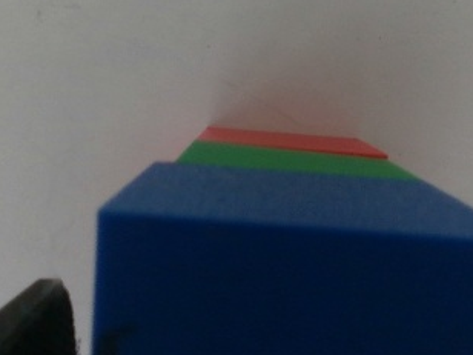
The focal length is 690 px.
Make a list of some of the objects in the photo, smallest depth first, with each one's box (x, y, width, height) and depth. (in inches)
- green block: [178, 141, 238, 39], 7.0 in
- red block: [198, 126, 189, 34], 8.0 in

